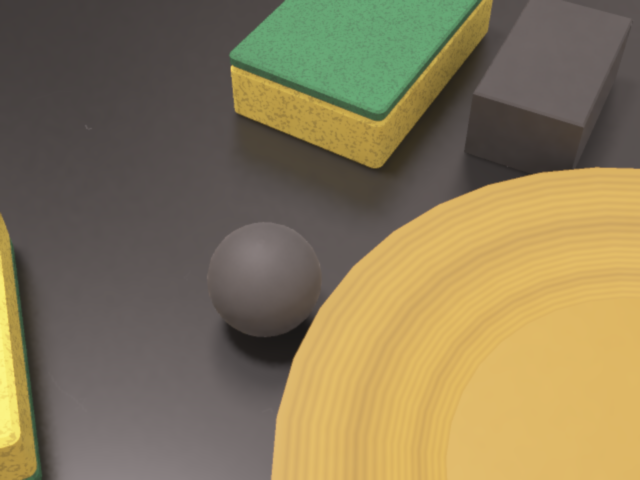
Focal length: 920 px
Prompt: Estimate how far from the lens the point at (468, 77) is. No need to be exact. Reply in plain English.
Response: Roughly 43 centimetres.

Prompt: Depth estimate for the block at (546, 86), please. No need to be exact. Reply in plain English.
Response: It's about 37 centimetres away.

Prompt: In the actual world, the block at (546, 86) is how far from the point at (287, 63)? No need to be exact. Reply in plain English.
Response: Roughly 11 centimetres.

Prompt: Which sits further from the lens, the point at (591, 55) or the ball at (264, 279)? Reply in plain English.
Response: The point at (591, 55) is deeper.

Prompt: Is the point at (324, 434) set back farther from the camera than the point at (287, 63)? (Y/N)
Response: N

Prompt: The point at (198, 211) vs the point at (307, 264), which is nearer the lens? Reply in plain English.
Response: It looks like the point at (307, 264) is nearer.

